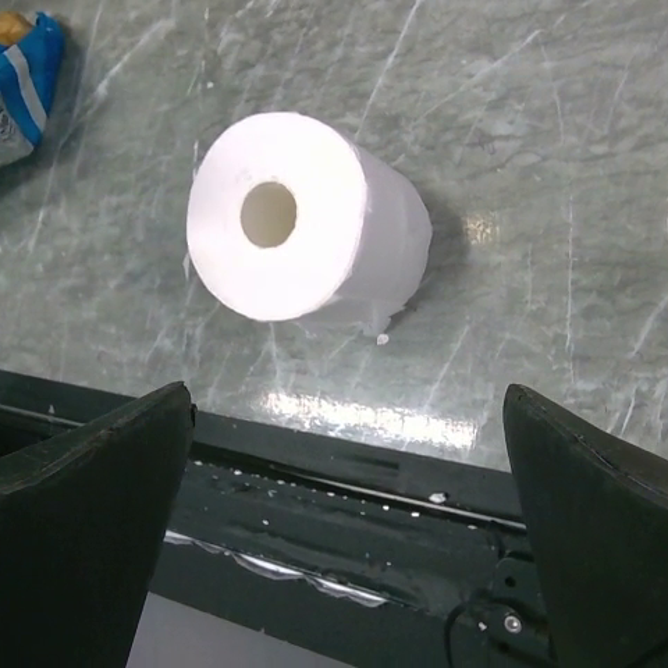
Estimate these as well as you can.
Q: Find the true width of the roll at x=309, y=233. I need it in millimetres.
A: 98 millimetres
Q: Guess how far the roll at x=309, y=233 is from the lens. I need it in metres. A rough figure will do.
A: 0.27 metres
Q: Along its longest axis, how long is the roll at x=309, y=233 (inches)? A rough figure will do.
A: 6 inches
